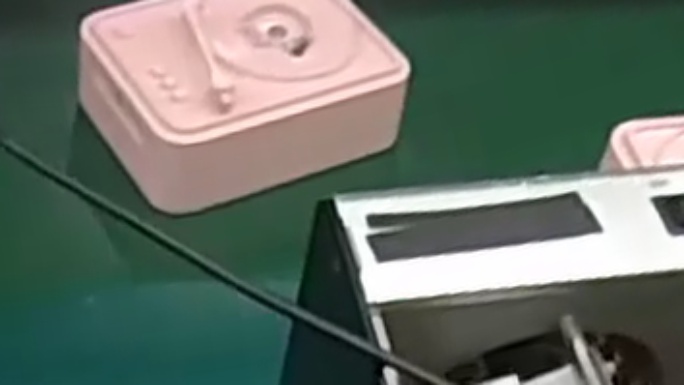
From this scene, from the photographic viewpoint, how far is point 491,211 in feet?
1.24

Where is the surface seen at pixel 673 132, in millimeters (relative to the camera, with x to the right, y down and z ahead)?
(120, -22, 500)

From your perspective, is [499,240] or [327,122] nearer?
[499,240]

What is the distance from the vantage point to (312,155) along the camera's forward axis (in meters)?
0.59

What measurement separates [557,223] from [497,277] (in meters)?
0.03

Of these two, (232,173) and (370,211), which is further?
(232,173)

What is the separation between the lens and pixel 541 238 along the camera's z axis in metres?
0.37

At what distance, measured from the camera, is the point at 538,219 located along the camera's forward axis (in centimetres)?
37.5

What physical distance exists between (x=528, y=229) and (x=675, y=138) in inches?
5.78

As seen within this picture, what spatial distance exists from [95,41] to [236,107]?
0.242 ft

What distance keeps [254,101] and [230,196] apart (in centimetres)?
4.1

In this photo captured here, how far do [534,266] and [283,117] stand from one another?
0.745 ft

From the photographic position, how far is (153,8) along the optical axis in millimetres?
608

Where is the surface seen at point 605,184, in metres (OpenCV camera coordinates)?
(0.074, -0.002, 0.386)

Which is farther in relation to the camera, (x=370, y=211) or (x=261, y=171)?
(x=261, y=171)

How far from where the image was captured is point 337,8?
0.63 metres

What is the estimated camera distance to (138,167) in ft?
1.90

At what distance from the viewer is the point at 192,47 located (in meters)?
0.59

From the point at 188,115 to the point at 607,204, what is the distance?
0.23 meters

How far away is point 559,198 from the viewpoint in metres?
0.38

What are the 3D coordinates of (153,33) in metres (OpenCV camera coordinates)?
(-0.083, -0.070, 0.595)
